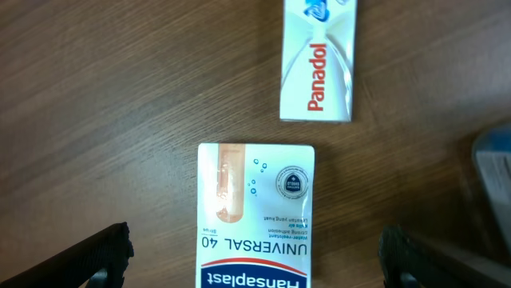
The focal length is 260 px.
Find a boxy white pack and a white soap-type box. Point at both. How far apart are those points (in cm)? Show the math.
Boxy white pack: pixel (254, 176), depth ≈ 17.6 cm
White soap-type box: pixel (320, 20), depth ≈ 18.2 cm
Offset in the image plane ≈ 11.8 cm
Depth offset = 18.2 − 17.6 = 0.6 cm
Total distance = √(offset in the image plane² + depth offset²) = √(11.8² + 0.6²) = 11.8 cm
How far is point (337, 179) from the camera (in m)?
0.204
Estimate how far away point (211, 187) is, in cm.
17.9
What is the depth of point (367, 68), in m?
0.201
